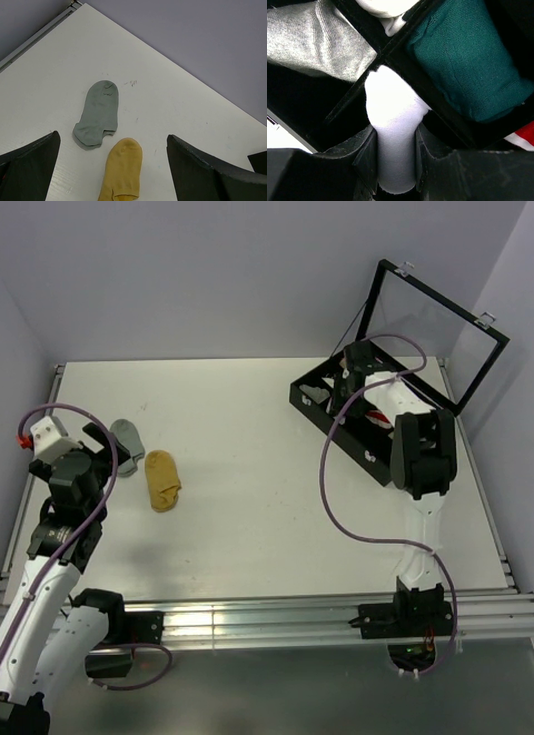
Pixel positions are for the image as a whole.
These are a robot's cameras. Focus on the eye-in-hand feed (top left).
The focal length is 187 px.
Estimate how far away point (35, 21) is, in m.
0.469
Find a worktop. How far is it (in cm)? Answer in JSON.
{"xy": [182, 95], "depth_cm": 54.4}
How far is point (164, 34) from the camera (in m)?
0.545
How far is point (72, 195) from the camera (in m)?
0.331
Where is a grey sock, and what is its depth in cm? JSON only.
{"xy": [97, 112], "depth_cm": 40.7}
